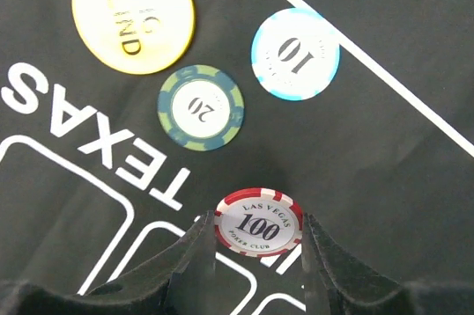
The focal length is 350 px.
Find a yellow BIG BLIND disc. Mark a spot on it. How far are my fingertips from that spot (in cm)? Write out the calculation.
Where the fingertips would meet: pixel (262, 222), depth ~ 14.9 cm
Yellow BIG BLIND disc: pixel (133, 10), depth ~ 14.6 cm
Forward = object depth - fingertip depth = 14.6 - 14.9 = -0.3 cm
Right of the fingertips ~ -5.5 cm
Down from the fingertips ~ -9.1 cm
Total distance = sqrt(forward**2 + right**2 + down**2) = sqrt((-0.3)**2 + (-5.5)**2 + (-9.1)**2) = 10.6 cm
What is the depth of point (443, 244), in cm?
19.3
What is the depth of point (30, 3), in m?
0.15
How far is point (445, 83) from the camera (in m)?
0.17
